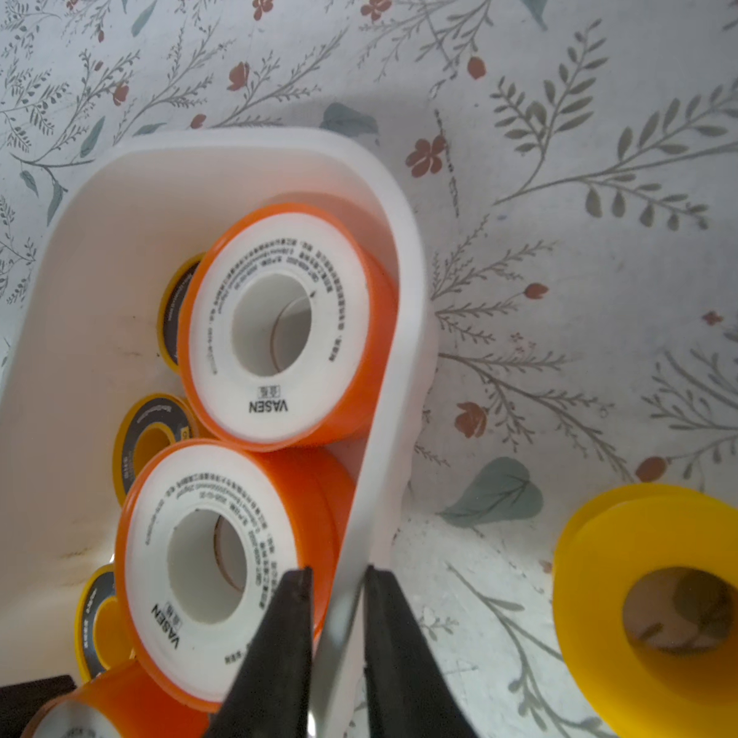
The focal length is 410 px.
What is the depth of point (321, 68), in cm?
20.3
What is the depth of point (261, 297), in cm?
13.8
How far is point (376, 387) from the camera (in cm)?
12.0
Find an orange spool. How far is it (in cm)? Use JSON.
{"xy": [290, 303], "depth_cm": 14.1}
